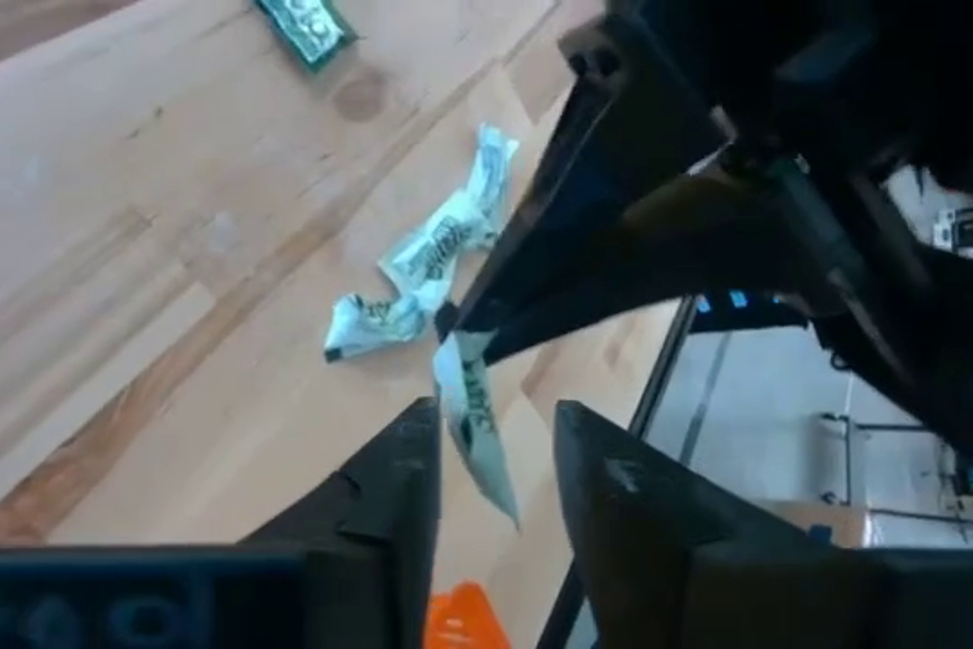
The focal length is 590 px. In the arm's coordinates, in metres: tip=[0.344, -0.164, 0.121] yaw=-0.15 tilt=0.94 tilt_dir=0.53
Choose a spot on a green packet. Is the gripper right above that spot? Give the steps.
Green packet: at (321, 42)
Where the gripper would land: (468, 432)
Offset right in the image ≈ 0.026 m, ignoring height (the point only appears left of the landing spot because of the viewpoint)
Offset up in the image ≈ 0.151 m
Image right, in the arm's axes = (cos(yaw), sin(yaw)) = (cos(-0.15), sin(-0.15)) = (0.989, -0.149)
Image up, in the arm's axes = (-sin(yaw), cos(yaw)) = (0.149, 0.989)
Move = offset right × image right + offset up × image up = 0.026 × (0.989, -0.149) + 0.151 × (0.149, 0.989) = (0.048, 0.145) m
Target = tip + move = (0.344, -0.164) + (0.048, 0.145) = (0.392, -0.019) m
Length of the move = √(0.048² + 0.145²) = 0.153 m
Lined up (within 0.02 m)? 0.153 ≥ 0.02, so no
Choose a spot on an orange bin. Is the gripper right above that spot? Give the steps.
Orange bin: at (460, 615)
Where the gripper would land: (468, 432)
Offset right in the image ≈ 0.059 m
Offset up in the image ≈ -0.057 m
Image right, in the arm's axes = (cos(yaw), sin(yaw)) = (cos(-0.15), sin(-0.15)) = (0.989, -0.149)
Image up, in the arm's axes = (-sin(yaw), cos(yaw)) = (0.149, 0.989)
Move = offset right × image right + offset up × image up = 0.059 × (0.989, -0.149) + (-0.057) × (0.149, 0.989) = (0.050, -0.065) m
Target = tip + move = (0.344, -0.164) + (0.050, -0.065) = (0.394, -0.229) m
Length of the move = √(0.050² + (-0.065)²) = 0.082 m
Lined up (within 0.02 m)? 0.082 ≥ 0.02, so no
